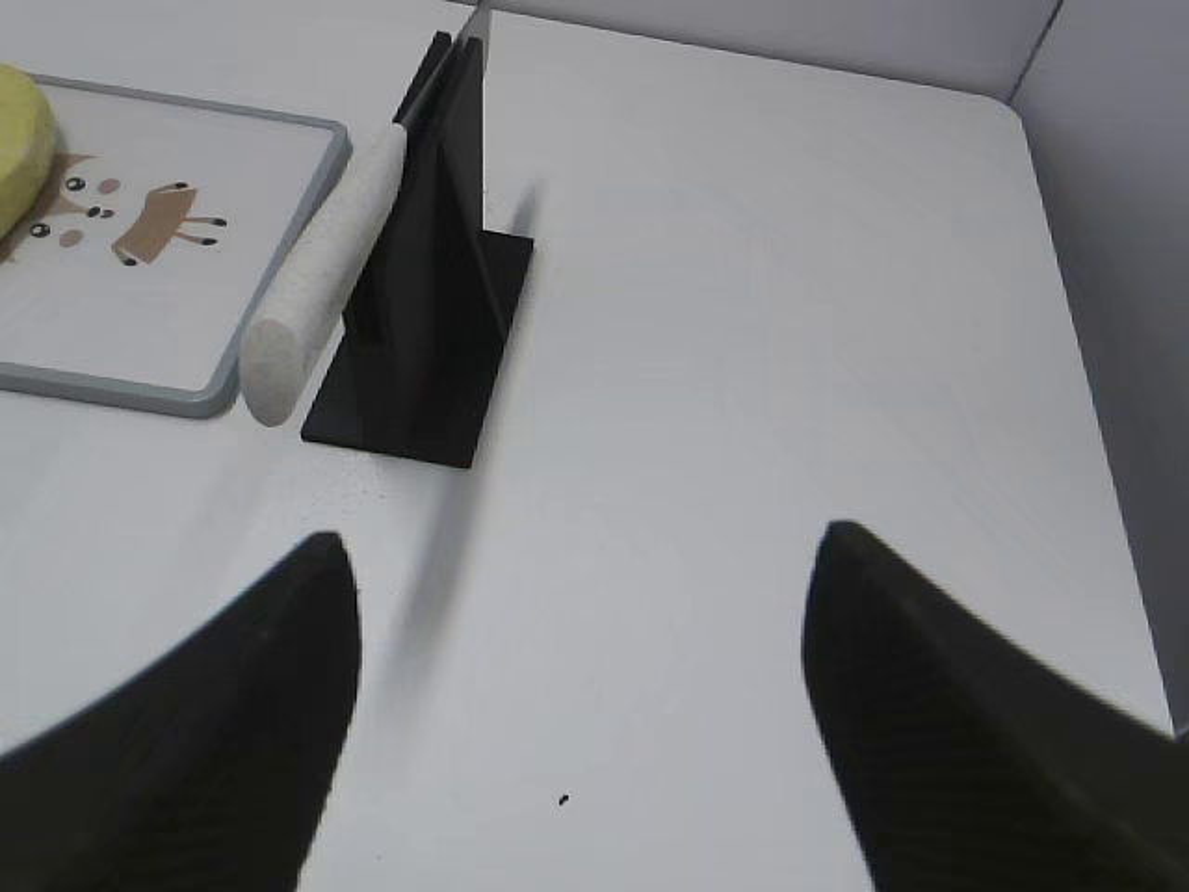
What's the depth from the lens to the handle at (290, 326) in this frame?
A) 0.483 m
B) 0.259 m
B) 0.259 m
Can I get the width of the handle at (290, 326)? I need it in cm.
2.2 cm
